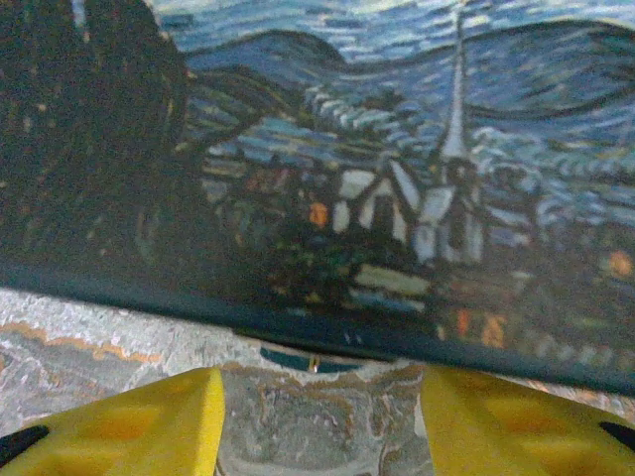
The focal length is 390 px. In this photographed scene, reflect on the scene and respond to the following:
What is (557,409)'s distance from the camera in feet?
0.224

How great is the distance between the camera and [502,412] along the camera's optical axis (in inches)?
2.81

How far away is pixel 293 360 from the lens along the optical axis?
0.114 m

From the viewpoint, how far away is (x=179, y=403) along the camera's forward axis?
2.86 inches

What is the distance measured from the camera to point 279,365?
0.374 ft

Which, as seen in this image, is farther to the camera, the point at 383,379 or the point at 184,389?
the point at 383,379

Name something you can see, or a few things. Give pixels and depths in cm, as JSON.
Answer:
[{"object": "worktop", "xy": [99, 337], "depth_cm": 11.6}]

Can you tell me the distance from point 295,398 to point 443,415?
0.047 metres

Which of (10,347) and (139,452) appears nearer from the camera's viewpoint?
(139,452)

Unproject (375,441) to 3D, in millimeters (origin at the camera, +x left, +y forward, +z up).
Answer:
(-16, 110, -58)

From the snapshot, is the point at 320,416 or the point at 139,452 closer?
the point at 139,452

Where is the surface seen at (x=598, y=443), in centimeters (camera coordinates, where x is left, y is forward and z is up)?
(-4.2, 5.8, -3.1)

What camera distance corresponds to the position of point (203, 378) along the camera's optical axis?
0.275 ft

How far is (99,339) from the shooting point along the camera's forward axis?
0.116m

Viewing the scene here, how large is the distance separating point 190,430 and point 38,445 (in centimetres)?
2.4

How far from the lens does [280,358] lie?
11.4cm

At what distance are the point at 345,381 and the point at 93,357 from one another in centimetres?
7.5

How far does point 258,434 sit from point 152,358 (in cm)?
3.8
